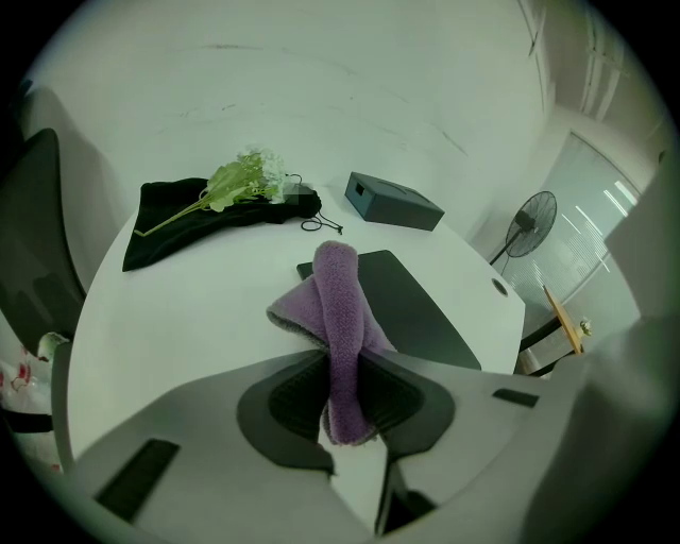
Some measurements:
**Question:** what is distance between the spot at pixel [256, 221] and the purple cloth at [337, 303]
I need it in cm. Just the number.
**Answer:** 20.8

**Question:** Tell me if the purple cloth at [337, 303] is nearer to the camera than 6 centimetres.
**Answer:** No.

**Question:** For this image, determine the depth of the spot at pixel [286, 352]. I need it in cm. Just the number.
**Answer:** 12.9

